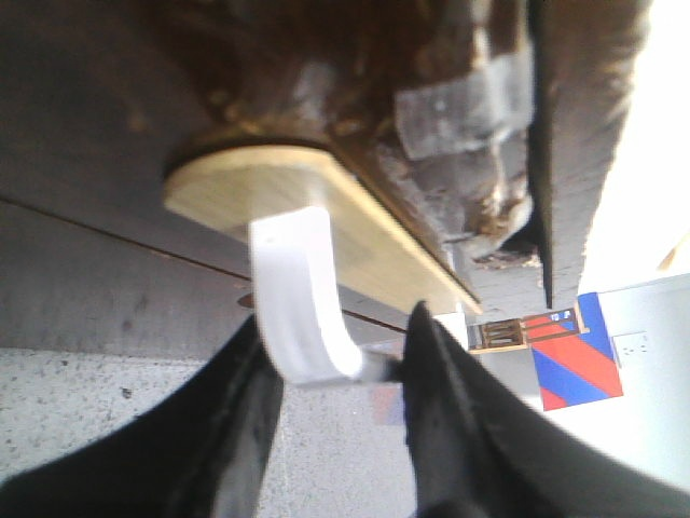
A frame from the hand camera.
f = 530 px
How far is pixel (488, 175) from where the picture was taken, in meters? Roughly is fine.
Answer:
0.09 meters.
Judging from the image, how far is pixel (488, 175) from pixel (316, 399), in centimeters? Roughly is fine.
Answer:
39 centimeters.
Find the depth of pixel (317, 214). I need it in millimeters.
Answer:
86 millimeters.
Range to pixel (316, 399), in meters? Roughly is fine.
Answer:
0.45 meters.
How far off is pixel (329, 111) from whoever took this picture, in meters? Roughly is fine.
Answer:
0.07 meters.
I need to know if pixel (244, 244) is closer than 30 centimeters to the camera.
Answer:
Yes.
